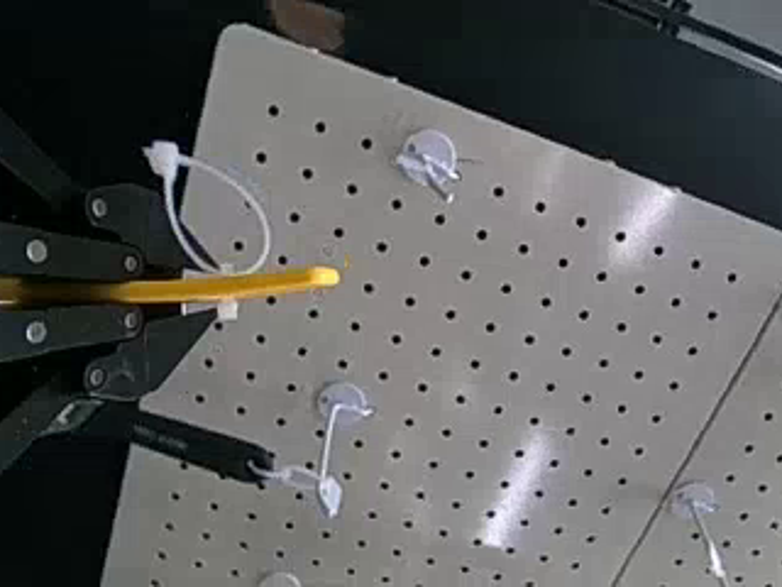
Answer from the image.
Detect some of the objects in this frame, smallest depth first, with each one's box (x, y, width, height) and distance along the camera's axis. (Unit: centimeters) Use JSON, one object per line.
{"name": "black handled tool", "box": [49, 401, 225, 83], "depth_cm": 28.6}
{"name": "white pegboard hook", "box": [396, 130, 66, 73], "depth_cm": 32.2}
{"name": "white pegboard hook", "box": [670, 482, 58, 105], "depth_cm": 41.2}

